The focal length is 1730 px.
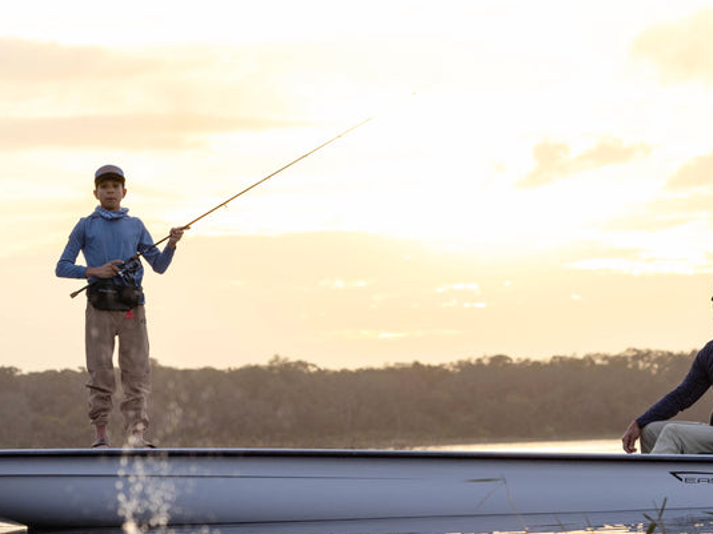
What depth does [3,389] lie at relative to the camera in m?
64.8

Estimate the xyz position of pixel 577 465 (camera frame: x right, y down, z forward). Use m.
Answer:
(1.96, 1.76, 15.22)

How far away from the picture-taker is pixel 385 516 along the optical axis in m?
15.5

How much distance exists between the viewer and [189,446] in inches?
592

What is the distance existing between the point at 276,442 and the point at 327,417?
11833 millimetres

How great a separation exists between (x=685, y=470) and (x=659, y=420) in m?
0.94

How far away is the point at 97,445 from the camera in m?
14.9

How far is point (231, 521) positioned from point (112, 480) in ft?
3.74

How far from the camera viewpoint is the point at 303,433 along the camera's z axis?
228 ft

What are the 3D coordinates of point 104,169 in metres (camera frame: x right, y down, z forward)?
(-2.06, -0.79, 14.33)

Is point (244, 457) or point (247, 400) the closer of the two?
point (244, 457)

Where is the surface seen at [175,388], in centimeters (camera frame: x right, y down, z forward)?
(-590, 396, 5678)

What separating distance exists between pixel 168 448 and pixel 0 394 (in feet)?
167

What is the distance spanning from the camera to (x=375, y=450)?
15125mm

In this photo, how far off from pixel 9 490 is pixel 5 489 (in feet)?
0.12

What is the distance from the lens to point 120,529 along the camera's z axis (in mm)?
15773

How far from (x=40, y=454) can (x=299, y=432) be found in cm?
5450

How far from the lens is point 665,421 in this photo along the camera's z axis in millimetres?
16928

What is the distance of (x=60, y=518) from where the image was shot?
15.5 metres
